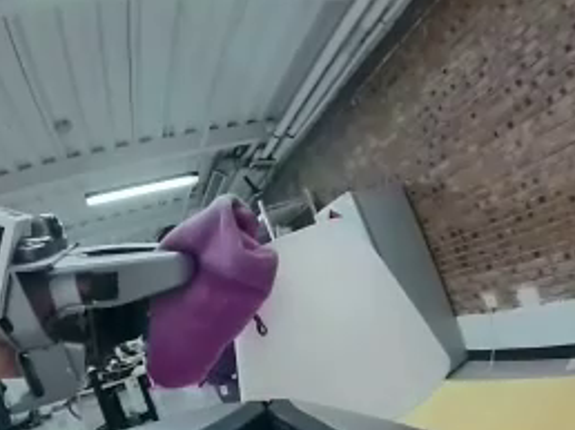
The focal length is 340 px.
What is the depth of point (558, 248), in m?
1.57
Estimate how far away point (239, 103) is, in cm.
323.1
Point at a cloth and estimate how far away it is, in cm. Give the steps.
Pixel: (212, 290)
Edge pixels: (194, 385), (230, 197)
Apparent size = sqrt((230 - 194)^2 + (385 - 197)^2) = 191 px
Physical size: about 14.6 cm
Distance from the camera = focal length * physical size / apparent size = 340 * 14.6 / 191 = 26.0 cm
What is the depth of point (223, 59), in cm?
252.3
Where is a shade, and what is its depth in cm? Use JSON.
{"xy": [337, 308], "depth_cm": 26.7}
